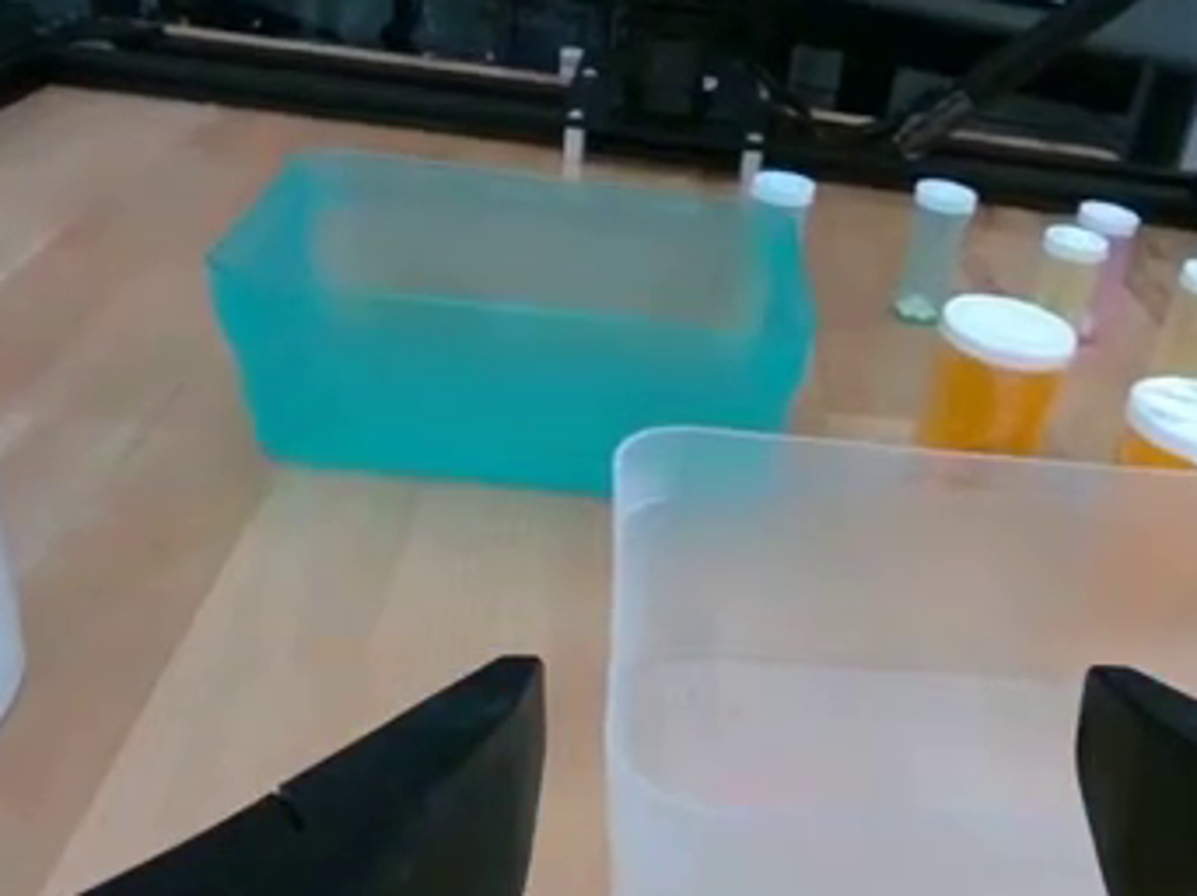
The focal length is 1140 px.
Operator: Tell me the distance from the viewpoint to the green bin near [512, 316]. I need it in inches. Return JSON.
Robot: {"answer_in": 13.5}
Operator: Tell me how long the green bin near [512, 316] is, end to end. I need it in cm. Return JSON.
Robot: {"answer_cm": 18.5}
